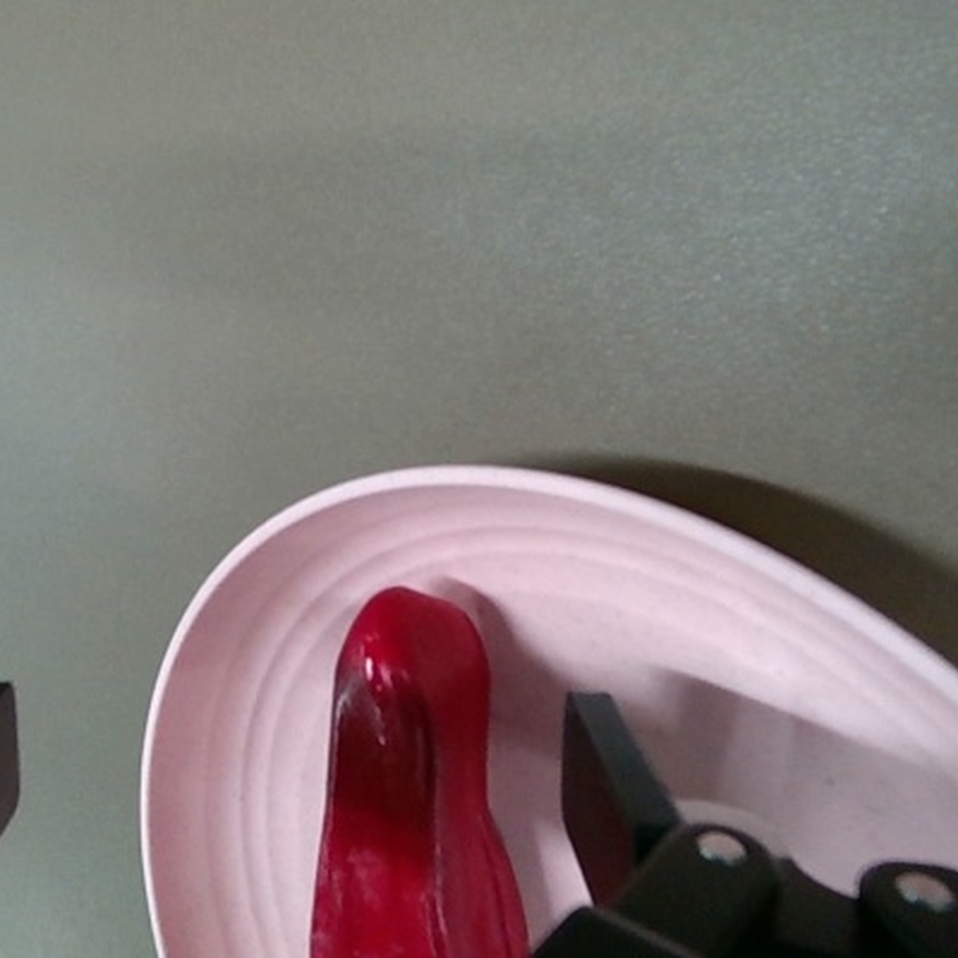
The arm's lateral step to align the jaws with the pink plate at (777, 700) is 7.3 centimetres right.
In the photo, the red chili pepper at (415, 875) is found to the right of the gripper.
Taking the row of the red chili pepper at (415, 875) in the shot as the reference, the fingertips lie above it.
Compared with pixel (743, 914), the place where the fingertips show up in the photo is higher.
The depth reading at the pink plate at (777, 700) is 13.6 centimetres.
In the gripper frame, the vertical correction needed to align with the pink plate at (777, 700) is 1.9 centimetres up.
